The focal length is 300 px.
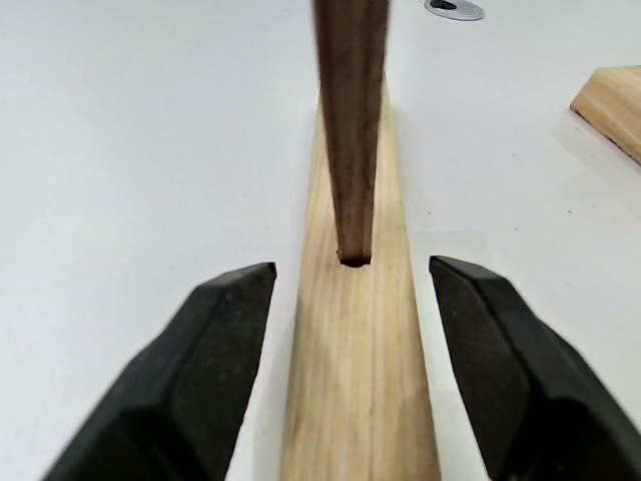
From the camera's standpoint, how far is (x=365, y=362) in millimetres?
88

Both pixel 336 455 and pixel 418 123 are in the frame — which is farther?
pixel 418 123

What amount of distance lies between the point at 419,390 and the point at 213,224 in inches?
4.70

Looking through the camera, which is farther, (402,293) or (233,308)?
(402,293)

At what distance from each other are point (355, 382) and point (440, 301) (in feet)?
0.111

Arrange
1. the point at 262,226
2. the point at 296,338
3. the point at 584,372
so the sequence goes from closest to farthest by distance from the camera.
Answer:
the point at 584,372 < the point at 296,338 < the point at 262,226

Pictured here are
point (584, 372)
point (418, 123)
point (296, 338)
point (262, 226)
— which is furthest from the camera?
point (418, 123)

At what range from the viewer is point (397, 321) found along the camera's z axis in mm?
97

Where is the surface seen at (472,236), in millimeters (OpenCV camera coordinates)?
(73, -11, 157)

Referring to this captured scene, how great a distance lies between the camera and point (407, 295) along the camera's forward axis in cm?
10.1

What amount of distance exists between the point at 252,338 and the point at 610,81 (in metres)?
0.297

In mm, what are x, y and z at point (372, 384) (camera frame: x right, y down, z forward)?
(11, 36, 85)

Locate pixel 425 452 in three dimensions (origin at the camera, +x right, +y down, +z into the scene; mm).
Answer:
(23, 49, 77)

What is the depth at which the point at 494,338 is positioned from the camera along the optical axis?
0.198ft

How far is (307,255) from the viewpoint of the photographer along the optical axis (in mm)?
113

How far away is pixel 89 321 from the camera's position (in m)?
0.120

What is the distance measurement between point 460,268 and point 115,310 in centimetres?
13.0

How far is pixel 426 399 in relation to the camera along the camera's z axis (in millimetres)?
85

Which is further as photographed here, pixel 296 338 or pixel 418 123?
pixel 418 123

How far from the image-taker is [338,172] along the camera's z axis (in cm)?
6.9

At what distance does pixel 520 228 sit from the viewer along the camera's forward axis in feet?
0.535

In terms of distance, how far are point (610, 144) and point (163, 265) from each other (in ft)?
0.990

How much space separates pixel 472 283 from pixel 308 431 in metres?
0.055
